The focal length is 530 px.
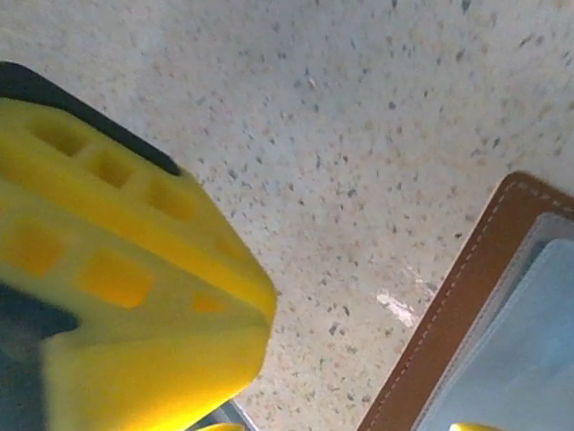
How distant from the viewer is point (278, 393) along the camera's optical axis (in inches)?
8.93

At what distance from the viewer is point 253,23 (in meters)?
0.239

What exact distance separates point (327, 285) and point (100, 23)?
0.736 feet

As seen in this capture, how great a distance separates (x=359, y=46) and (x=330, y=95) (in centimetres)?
2.1

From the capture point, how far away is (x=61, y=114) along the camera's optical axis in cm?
10.7

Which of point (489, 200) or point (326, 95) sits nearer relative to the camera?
point (489, 200)

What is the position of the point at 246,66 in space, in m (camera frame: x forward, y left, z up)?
(0.242, 0.017, 0.065)

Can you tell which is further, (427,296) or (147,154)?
(427,296)

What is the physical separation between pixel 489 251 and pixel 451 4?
8.2 centimetres

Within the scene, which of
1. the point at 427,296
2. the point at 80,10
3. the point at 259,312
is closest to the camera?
the point at 259,312

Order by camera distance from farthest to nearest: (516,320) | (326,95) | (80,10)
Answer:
(80,10) → (326,95) → (516,320)

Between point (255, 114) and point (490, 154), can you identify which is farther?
point (255, 114)

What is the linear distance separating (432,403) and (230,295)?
108 millimetres

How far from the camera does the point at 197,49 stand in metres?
0.266

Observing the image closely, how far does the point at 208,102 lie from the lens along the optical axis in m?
0.260

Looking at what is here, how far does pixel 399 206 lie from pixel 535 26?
71mm

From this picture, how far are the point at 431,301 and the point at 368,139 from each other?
0.064 meters

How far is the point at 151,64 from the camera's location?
293 millimetres

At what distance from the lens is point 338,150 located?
20.5cm

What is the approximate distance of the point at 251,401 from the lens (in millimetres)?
239

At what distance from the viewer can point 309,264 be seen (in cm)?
21.5

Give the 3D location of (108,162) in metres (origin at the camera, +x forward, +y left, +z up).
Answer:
(0.104, 0.033, 0.010)

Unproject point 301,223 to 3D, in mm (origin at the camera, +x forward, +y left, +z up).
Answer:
(218, -6, -4)
